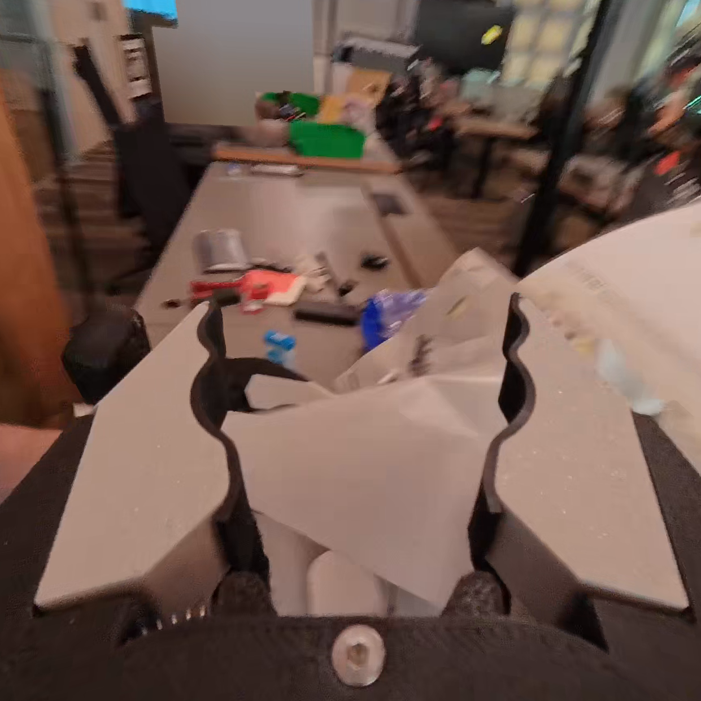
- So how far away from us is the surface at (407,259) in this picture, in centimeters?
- around 119.1 cm
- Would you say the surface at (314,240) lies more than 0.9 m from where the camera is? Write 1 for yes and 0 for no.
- 1
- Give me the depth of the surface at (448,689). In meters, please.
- around 0.047 m
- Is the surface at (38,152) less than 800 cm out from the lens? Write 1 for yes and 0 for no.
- 1
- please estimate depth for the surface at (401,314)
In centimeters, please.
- around 74.2 cm
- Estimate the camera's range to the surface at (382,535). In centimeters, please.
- around 26.2 cm
